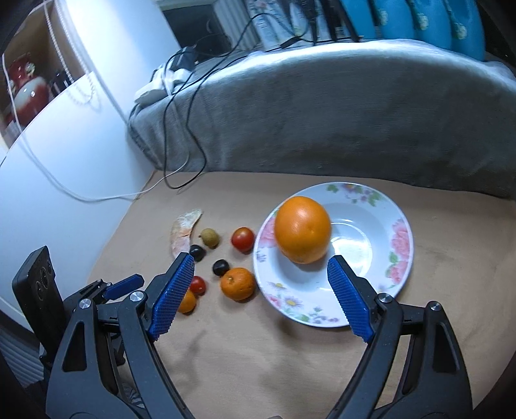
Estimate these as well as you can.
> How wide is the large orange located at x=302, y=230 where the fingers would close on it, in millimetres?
62 millimetres, roughly.
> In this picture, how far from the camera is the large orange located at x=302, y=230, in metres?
Maybe 0.188 metres.
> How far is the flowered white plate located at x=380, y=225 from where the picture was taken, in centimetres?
Around 19.8 centimetres.
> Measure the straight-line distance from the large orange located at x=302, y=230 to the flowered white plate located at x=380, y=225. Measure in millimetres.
Roughly 99 millimetres in a straight line.
